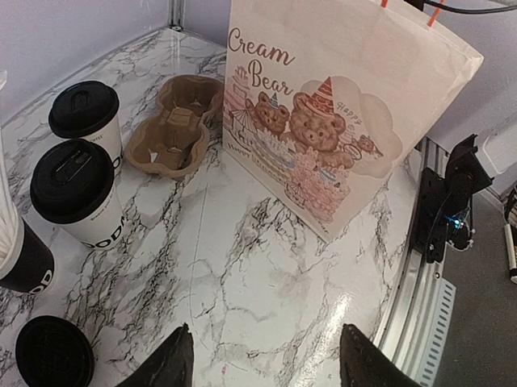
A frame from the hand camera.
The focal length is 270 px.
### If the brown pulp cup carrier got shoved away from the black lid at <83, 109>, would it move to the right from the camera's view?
yes

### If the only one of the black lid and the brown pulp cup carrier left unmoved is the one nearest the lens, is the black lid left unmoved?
yes

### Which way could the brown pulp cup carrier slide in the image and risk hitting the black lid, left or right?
left

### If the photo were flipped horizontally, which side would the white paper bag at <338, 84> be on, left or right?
left

